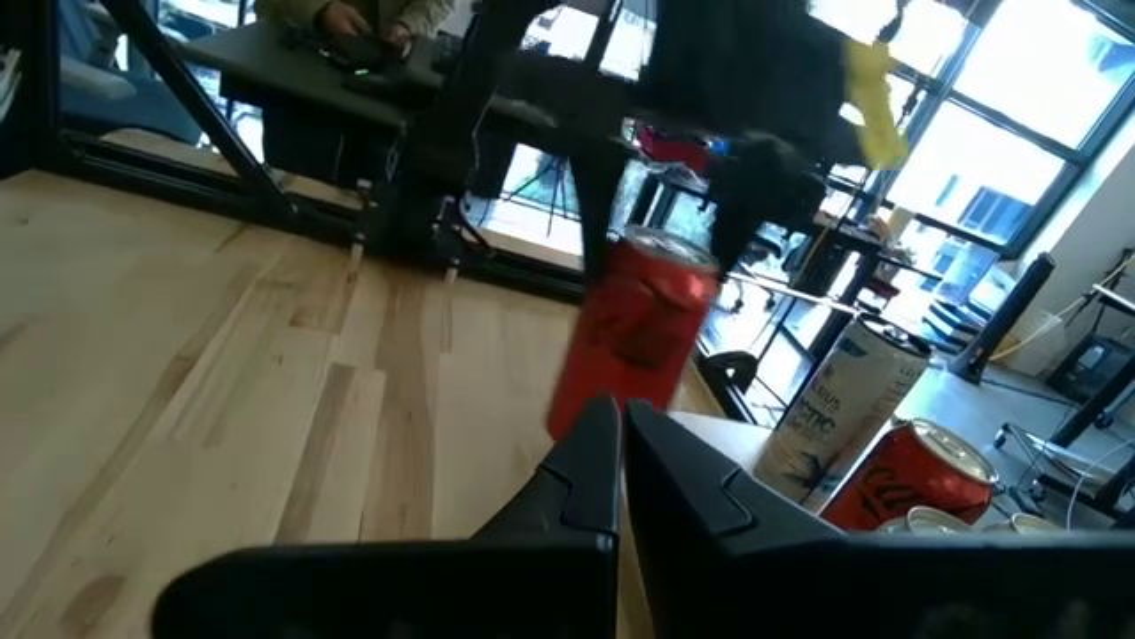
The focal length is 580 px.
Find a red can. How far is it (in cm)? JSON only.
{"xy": [648, 302], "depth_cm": 26.8}
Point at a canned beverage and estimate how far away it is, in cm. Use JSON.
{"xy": [924, 515], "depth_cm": 26.8}
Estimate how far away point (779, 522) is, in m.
0.06
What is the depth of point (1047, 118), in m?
4.16
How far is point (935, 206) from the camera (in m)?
4.39
